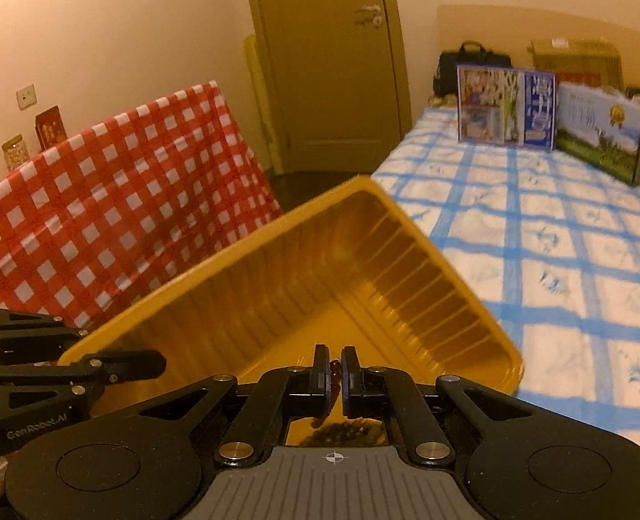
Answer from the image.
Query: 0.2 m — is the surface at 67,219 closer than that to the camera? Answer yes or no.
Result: no
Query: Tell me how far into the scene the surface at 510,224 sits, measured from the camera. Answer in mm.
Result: 465
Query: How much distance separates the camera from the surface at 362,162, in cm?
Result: 203.6
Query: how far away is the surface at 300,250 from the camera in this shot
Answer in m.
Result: 0.248
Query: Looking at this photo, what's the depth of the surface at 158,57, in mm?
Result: 1348
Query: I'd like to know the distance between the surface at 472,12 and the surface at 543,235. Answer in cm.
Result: 144.4
